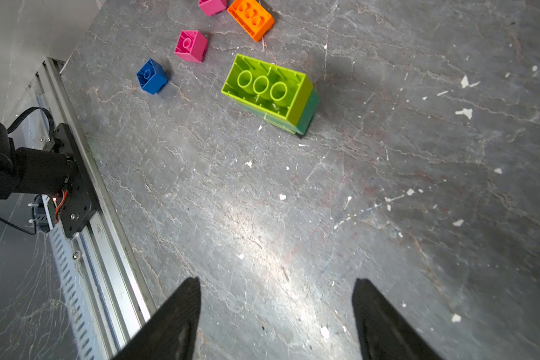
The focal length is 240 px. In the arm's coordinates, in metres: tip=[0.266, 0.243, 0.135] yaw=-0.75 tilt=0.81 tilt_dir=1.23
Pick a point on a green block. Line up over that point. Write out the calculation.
Green block: pixel (272, 90)
Where the gripper would land: (336, 253)
Offset right in the picture ≈ -0.026 m
Offset up in the picture ≈ 0.110 m
Picture right, in the arm's axes = (cos(yaw), sin(yaw)) = (cos(-0.75), sin(-0.75)) = (0.732, -0.682)
Picture up, in the arm's axes = (-sin(yaw), cos(yaw)) = (0.682, 0.732)
Move = offset right × picture right + offset up × picture up = -0.026 × (0.732, -0.682) + 0.110 × (0.682, 0.732) = (0.056, 0.098) m
Target = tip + move = (0.266, 0.243) + (0.056, 0.098) = (0.322, 0.341) m
Length of the move = √(0.056² + 0.098²) = 0.113 m
Already lined up (within 0.02 m)? 0.113 ≥ 0.02, so no
